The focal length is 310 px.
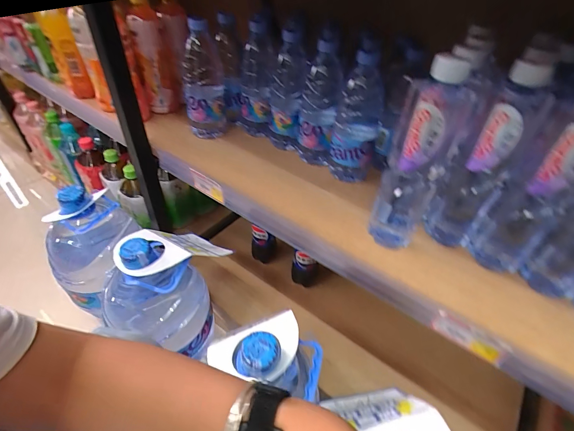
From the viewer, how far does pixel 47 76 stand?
30.70 inches

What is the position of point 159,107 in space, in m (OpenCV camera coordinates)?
(-0.279, -0.235, 0.685)

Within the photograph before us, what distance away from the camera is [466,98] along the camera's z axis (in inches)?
12.43

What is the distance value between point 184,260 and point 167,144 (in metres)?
0.235

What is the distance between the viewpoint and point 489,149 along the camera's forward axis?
0.338 metres

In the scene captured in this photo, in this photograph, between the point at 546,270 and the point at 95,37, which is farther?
the point at 95,37

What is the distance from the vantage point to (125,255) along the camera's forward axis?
49.8cm

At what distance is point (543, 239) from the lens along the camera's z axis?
358 mm

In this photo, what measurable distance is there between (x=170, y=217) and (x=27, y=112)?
57.9 cm

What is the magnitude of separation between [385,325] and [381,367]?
0.306ft

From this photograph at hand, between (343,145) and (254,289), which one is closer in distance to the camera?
(343,145)

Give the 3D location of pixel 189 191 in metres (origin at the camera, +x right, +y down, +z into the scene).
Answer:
(-0.259, -0.065, 0.831)

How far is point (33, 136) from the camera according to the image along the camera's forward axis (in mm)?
1030

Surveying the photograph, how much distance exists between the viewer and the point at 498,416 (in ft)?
1.883

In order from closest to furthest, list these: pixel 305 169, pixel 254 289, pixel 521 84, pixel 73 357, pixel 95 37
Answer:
1. pixel 73 357
2. pixel 521 84
3. pixel 95 37
4. pixel 305 169
5. pixel 254 289

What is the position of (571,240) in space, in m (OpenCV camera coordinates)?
(0.307, 0.027, 0.337)

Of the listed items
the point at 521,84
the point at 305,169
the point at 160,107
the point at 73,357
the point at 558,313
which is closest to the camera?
the point at 73,357

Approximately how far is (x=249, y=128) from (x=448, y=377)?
2.132 feet

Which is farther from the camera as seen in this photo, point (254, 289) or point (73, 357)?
point (254, 289)

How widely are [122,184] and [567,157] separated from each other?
2.714ft

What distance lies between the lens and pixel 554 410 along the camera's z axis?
521 mm

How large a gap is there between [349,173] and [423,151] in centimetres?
20.1

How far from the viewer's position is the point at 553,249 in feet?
1.175
